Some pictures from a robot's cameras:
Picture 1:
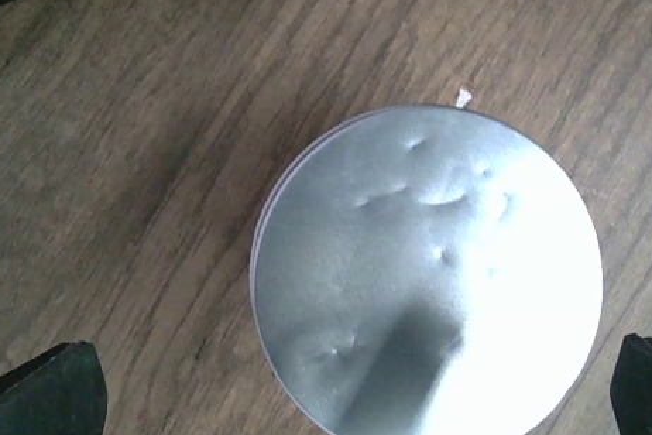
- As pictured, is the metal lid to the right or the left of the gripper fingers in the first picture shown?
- right
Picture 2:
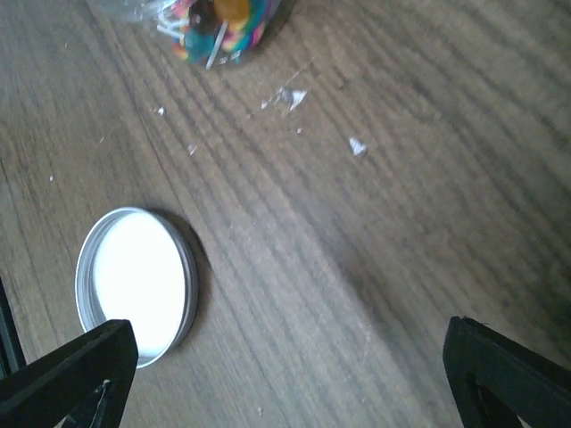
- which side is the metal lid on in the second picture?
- left
